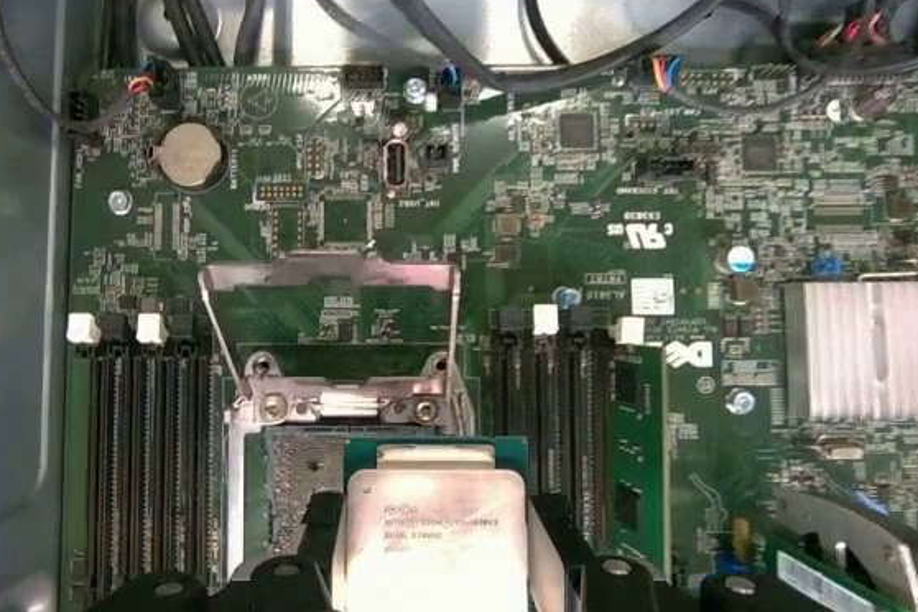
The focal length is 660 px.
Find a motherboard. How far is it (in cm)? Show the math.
Location: (602, 267)
Endpoints: (71, 341), (856, 341)
Span in the image = 856 − 71 = 785 px
True span ≈ 23.0 cm
Depth = focal length × true span / span in the image = 660 × 23.0 / 785 = 19.3 cm
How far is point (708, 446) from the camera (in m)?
0.200
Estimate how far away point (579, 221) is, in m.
0.206
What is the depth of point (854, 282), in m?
0.198
